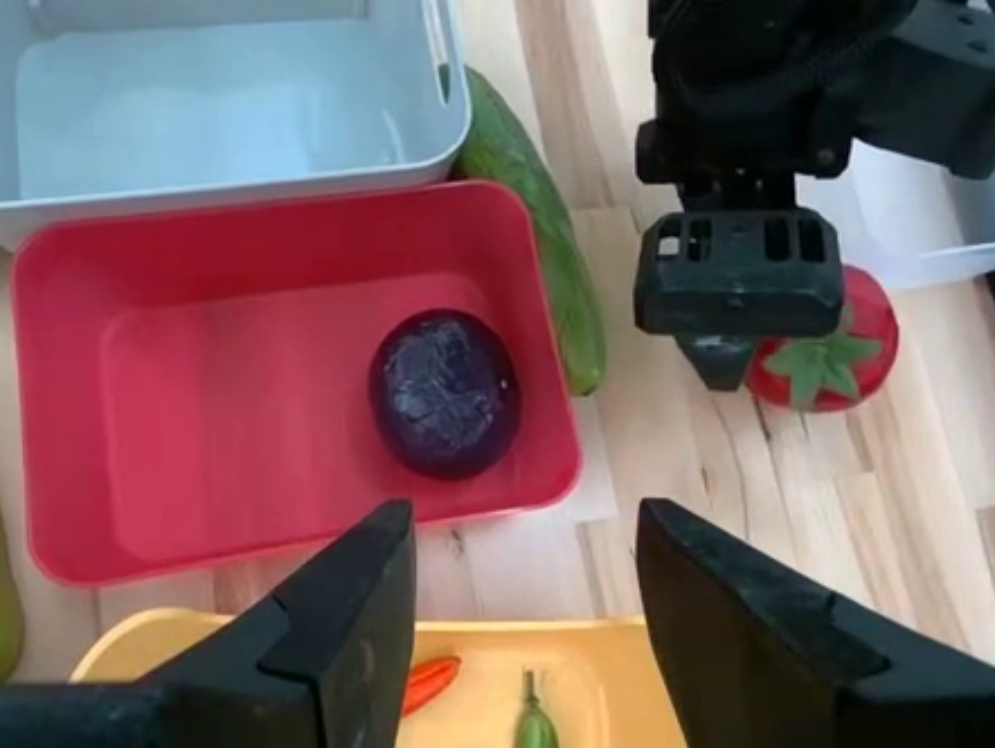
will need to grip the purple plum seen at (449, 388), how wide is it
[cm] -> 5.4 cm
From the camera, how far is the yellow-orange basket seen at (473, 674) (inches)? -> 11.7 in
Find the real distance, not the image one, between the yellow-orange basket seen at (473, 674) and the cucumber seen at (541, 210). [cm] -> 19.4 cm
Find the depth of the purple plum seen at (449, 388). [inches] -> 10.6 in
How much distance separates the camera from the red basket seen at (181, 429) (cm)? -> 30.7 cm
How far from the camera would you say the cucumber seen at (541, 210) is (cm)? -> 30.9 cm
